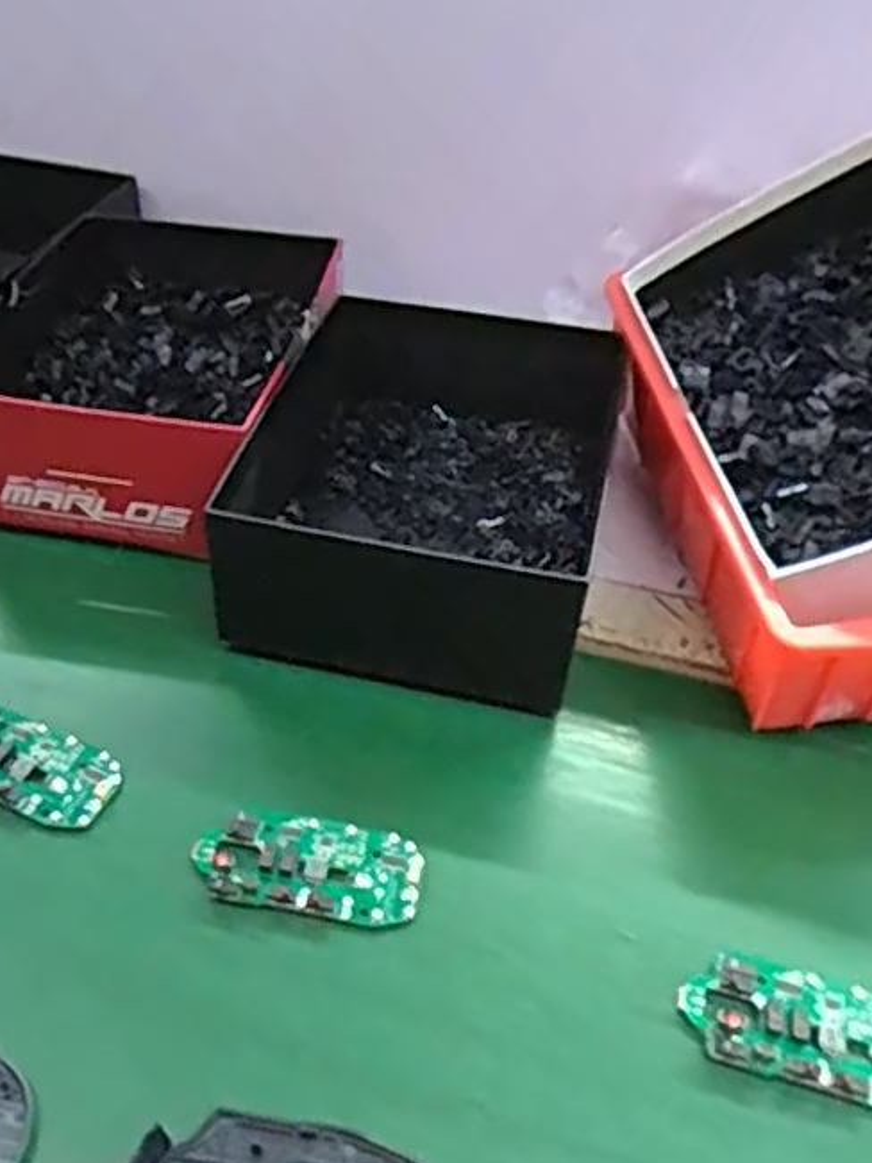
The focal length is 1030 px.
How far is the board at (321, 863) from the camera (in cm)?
45.1
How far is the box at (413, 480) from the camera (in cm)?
57.8
